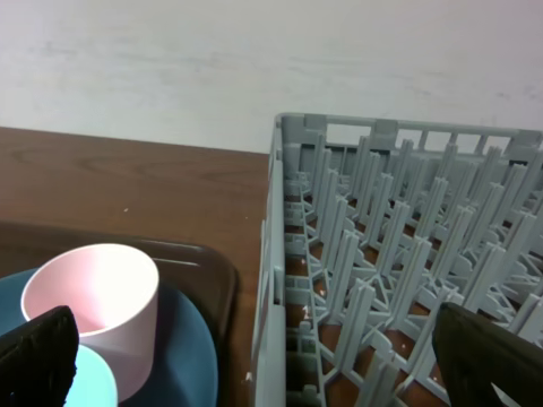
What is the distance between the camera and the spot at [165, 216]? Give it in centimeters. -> It's about 43.1 centimeters away.
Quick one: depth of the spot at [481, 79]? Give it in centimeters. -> Its depth is about 53.0 centimeters.
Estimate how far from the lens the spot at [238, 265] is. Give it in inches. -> It's 14.5 inches away.
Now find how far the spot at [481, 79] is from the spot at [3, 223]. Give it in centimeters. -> roughly 63.1 centimeters
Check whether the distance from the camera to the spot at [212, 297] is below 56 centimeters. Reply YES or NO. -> YES
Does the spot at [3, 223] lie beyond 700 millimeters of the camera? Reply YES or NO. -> NO
